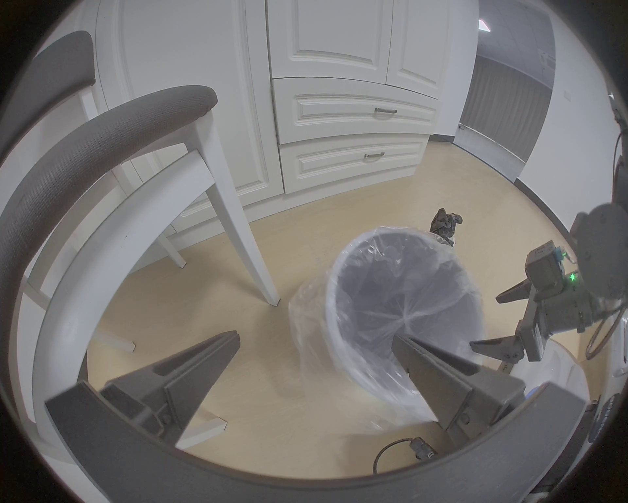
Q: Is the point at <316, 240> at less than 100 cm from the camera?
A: yes
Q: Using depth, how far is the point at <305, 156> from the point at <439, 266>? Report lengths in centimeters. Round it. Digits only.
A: 49
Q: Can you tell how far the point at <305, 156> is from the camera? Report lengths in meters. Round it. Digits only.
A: 0.51
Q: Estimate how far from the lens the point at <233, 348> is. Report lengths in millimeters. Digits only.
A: 85
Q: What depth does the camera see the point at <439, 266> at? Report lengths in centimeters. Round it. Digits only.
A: 21
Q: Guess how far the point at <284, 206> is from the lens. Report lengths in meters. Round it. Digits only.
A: 0.64
